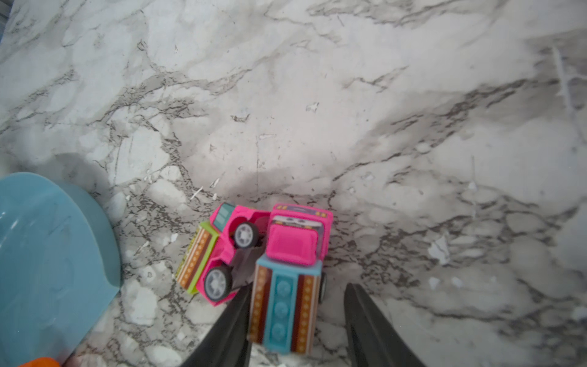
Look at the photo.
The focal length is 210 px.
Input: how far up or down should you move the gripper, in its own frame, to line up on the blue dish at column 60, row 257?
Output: 26 millimetres down
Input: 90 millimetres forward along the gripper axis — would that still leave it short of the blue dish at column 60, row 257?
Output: No
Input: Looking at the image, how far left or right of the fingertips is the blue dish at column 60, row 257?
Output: 174 millimetres to the left
